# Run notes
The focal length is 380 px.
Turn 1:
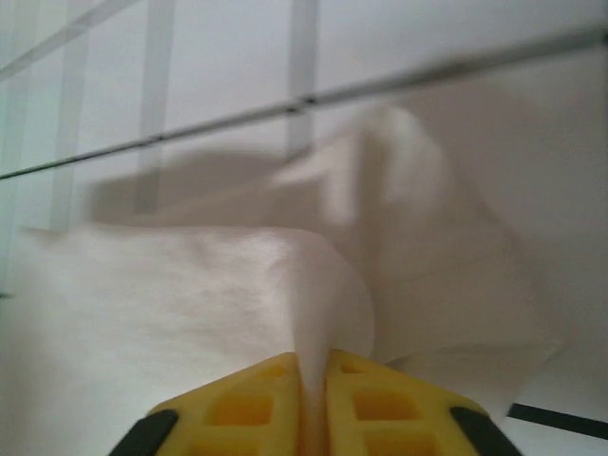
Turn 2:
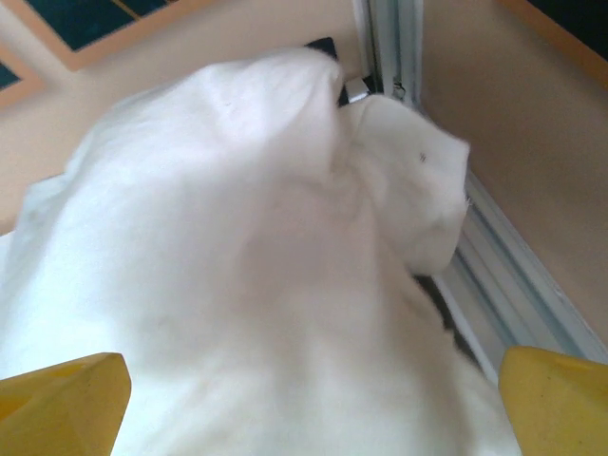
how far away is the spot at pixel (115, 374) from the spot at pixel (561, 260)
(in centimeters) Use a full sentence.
The actual distance between the spot at pixel (561, 260) and the spot at pixel (115, 374) is close to 23.6 centimetres.

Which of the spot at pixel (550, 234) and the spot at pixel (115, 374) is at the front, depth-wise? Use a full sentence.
For the spot at pixel (550, 234) versus the spot at pixel (115, 374), closer to the camera is the spot at pixel (115, 374).

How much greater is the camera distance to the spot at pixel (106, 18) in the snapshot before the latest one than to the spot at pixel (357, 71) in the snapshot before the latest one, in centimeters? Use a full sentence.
The depth gap between the spot at pixel (357, 71) in the snapshot before the latest one and the farther spot at pixel (106, 18) in the snapshot before the latest one is 10.7 centimetres.

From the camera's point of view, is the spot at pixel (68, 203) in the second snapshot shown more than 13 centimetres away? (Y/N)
Y

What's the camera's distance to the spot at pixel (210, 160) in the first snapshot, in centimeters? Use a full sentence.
From the lens, the spot at pixel (210, 160) in the first snapshot is about 17.6 centimetres away.

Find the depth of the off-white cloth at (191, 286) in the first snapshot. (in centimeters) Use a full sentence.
The image puts the off-white cloth at (191, 286) in the first snapshot at a depth of 16.4 centimetres.

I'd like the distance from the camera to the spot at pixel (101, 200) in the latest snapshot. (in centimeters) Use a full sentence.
Looking through the camera, the spot at pixel (101, 200) in the latest snapshot is about 16.3 centimetres away.

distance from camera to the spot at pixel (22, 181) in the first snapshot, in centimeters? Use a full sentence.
Along the camera's viewing axis, the spot at pixel (22, 181) in the first snapshot is 29.4 centimetres out.

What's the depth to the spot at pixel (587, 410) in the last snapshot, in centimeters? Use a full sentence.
The image puts the spot at pixel (587, 410) in the last snapshot at a depth of 6.5 centimetres.

